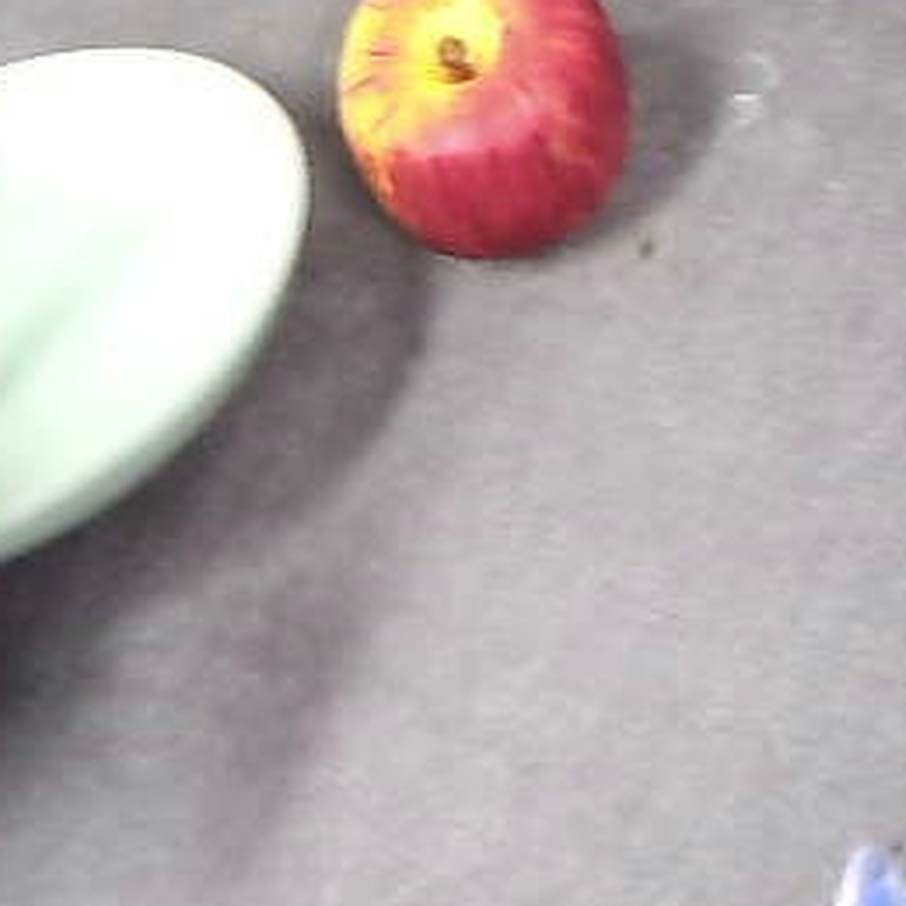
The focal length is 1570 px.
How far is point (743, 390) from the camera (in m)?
0.391
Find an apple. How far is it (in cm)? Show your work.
Pixel: (484, 78)
Edge pixels: (340, 111), (629, 87)
Size in pixels = √((629 - 340)² + (111 - 87)²) = 290 px
True size ≈ 7.0 cm
Depth = focal length · true size / size in pixels = 1570 · 7.0 / 290 = 37.9 cm
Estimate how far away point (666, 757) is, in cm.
36.7
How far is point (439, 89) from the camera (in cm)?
37.3
